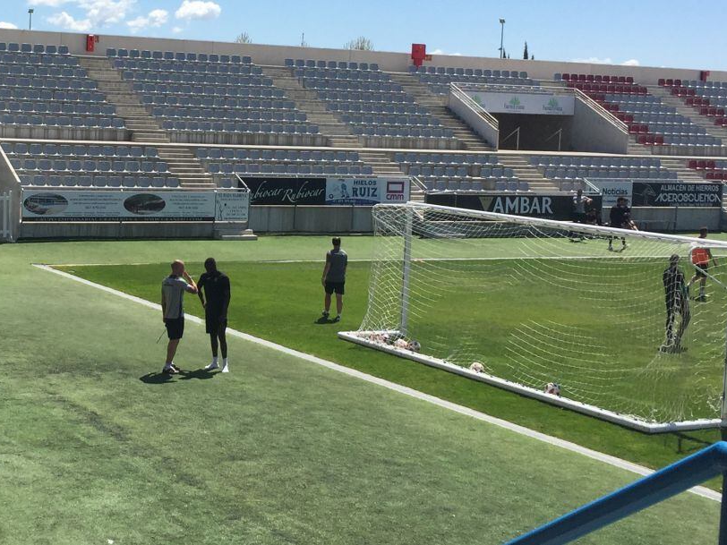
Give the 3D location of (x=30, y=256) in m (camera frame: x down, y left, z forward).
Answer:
(-0.43, 8.95, 28.91)

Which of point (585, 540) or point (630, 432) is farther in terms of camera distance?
point (630, 432)

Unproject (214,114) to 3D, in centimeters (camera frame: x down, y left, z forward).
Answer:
(-675, 635, 4545)

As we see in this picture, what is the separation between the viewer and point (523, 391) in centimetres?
1594

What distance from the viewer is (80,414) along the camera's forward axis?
13024 millimetres

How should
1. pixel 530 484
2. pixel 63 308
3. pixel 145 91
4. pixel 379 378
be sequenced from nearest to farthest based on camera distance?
1. pixel 530 484
2. pixel 379 378
3. pixel 63 308
4. pixel 145 91

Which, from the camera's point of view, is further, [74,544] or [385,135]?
[385,135]

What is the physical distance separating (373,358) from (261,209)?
19324 millimetres

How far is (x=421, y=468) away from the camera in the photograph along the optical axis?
1163 centimetres

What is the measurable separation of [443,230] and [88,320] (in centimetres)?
1730

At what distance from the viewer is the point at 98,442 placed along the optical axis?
11904 millimetres

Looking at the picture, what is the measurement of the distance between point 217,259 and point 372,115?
67.7 ft

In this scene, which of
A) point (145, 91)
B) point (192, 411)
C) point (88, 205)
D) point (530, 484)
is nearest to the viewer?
point (530, 484)

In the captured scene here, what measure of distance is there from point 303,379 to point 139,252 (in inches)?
646

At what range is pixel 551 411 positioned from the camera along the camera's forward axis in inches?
594

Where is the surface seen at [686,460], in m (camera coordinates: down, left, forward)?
(0.41, -0.71, 2.30)

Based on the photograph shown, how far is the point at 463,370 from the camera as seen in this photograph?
17.2 meters

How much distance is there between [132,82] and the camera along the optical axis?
46.3 meters

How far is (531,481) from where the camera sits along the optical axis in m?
11.4

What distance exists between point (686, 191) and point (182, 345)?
101ft

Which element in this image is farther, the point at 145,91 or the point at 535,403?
the point at 145,91

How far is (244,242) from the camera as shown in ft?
115

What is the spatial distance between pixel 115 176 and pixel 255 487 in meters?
27.1
